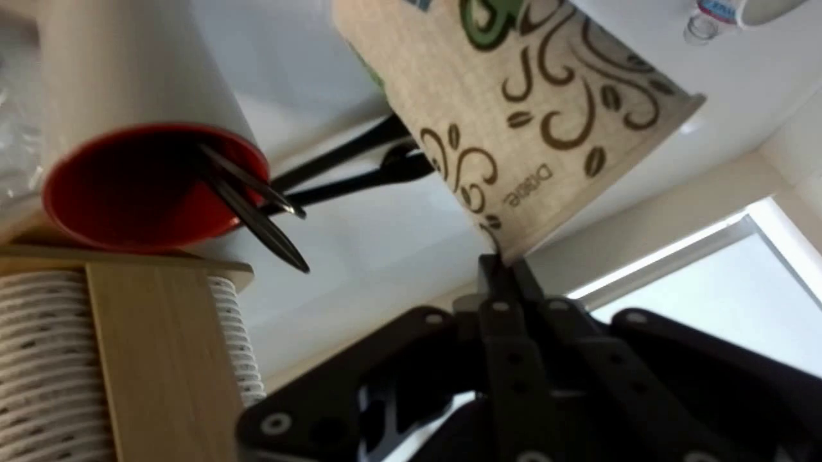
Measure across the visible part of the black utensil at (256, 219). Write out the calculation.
Real span ≈ 8.0 cm
Endpoints: (194, 153), (308, 273)
Span in pixels = √((308 − 194)² + (273 − 153)²) = 166 px
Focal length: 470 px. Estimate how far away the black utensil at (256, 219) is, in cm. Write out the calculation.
Depth = focal length × real span ÷ span in pixels = 470 × 8.0 ÷ 166 = 22.7 cm
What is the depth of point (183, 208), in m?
0.243
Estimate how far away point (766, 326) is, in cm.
103.2
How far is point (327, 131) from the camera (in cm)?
38.8
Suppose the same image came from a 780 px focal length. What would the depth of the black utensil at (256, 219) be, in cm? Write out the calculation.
Depth = focal length × real span ÷ span in pixels = 780 × 8.0 ÷ 166 = 37.6 cm
